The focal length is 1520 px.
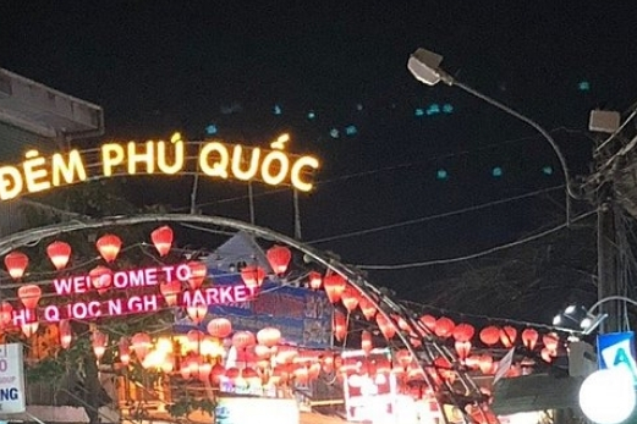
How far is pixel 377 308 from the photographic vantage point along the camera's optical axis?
21.9 m

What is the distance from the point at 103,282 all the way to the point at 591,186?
7792 mm

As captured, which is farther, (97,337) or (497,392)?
(97,337)

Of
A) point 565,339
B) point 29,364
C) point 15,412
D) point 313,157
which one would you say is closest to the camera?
point 313,157

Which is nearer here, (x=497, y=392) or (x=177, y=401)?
(x=497, y=392)

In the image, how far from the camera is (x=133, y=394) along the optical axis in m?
35.0

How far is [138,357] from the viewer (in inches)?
1156

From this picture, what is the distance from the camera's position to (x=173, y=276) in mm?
23517

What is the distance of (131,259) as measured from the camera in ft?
114

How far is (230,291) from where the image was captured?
26.1 metres

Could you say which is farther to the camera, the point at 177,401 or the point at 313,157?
the point at 177,401

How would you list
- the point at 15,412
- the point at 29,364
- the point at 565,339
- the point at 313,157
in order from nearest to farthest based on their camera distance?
the point at 313,157 → the point at 15,412 → the point at 29,364 → the point at 565,339

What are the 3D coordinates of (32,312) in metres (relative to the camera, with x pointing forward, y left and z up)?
(24.18, 4.60, -1.61)

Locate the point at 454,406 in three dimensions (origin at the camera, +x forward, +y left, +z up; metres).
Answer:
(23.06, -2.06, -2.95)

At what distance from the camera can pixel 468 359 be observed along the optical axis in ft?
109

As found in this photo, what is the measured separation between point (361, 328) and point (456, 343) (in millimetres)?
5623

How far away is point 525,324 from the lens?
29024mm

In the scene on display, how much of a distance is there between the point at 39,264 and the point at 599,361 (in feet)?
56.8

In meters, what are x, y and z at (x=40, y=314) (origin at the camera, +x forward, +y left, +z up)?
(24.49, 4.52, -1.67)

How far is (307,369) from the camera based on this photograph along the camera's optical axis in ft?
116

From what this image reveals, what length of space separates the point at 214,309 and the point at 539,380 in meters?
16.3

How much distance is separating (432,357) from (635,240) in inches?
178

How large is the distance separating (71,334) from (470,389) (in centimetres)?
1065
